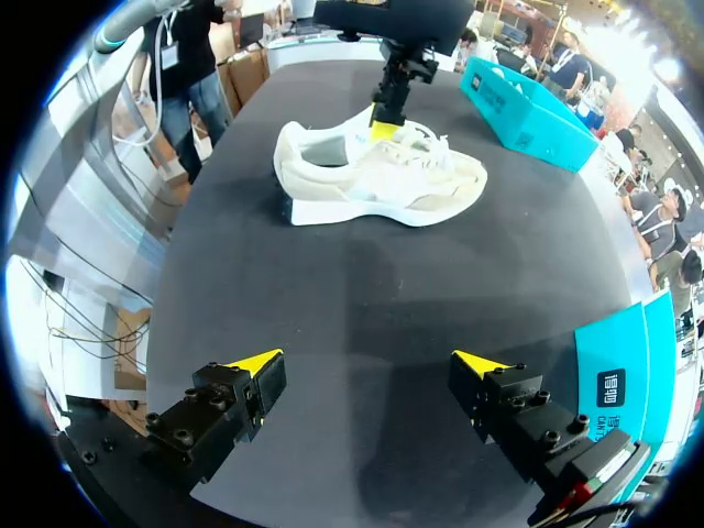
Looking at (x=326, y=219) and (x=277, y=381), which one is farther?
(x=326, y=219)

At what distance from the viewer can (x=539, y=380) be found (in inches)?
2.31

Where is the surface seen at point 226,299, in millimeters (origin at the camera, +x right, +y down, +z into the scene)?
(-176, 36, 247)

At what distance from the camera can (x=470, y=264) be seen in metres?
0.283

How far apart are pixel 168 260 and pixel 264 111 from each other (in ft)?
1.334

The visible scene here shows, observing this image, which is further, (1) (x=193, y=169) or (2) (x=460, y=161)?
(1) (x=193, y=169)

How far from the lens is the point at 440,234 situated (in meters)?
0.298

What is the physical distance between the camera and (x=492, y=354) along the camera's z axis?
0.238 m

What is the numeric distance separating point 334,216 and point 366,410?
0.760 feet

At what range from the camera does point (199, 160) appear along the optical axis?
1.049 m

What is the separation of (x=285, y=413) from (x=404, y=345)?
15.1 cm

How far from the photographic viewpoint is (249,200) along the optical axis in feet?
1.008

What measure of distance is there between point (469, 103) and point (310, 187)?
58.8 centimetres

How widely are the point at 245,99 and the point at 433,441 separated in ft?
7.580

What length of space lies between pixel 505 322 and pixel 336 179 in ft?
0.881

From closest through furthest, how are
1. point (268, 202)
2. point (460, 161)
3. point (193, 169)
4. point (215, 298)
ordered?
1. point (215, 298)
2. point (460, 161)
3. point (268, 202)
4. point (193, 169)

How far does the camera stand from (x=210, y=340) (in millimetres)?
225

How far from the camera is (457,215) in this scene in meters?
0.314

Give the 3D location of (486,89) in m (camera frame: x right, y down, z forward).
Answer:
(0.316, -0.481, 0.411)

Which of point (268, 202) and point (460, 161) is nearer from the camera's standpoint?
point (460, 161)

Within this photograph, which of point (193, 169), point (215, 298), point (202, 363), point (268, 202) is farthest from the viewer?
point (193, 169)

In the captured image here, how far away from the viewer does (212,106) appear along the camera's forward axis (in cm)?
76.4

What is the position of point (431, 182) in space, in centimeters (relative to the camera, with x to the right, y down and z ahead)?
(7.6, -10.6, 25.5)
